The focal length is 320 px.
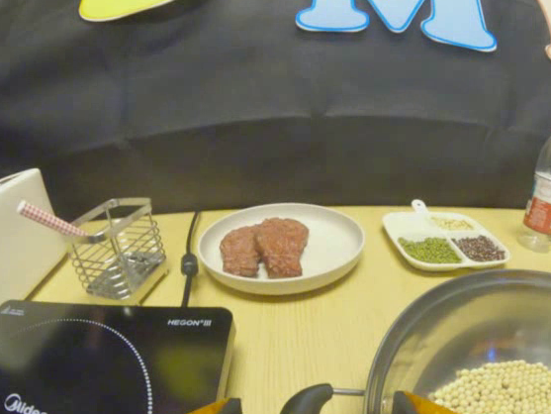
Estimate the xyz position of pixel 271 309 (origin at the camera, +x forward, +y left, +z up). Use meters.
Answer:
(0.318, 0.006, -0.122)

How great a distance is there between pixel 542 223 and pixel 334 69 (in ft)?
1.46

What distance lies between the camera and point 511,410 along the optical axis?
0.444ft

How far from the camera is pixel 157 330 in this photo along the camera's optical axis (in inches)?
8.57

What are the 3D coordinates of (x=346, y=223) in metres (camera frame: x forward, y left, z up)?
(0.445, -0.102, -0.025)

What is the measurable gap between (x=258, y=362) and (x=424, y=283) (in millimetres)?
225

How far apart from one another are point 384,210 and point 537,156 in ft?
1.24

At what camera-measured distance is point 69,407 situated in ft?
0.45

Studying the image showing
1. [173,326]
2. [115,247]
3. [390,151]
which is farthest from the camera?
[390,151]

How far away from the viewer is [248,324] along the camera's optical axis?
29.8cm

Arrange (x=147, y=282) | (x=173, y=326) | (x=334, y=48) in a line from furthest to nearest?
(x=334, y=48), (x=147, y=282), (x=173, y=326)

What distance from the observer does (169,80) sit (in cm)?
50.4

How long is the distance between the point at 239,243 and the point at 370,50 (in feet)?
1.40

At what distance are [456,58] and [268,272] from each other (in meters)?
0.54

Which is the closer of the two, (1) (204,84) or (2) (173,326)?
(2) (173,326)

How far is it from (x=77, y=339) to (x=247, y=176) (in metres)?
0.43

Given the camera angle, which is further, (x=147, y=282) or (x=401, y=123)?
(x=401, y=123)

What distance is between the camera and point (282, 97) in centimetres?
51.7

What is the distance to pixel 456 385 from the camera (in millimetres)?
173

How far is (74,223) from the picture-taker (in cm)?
33.7

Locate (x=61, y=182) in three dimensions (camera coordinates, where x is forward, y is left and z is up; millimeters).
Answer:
(568, 458, 84)

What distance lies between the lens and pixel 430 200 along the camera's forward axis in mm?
559
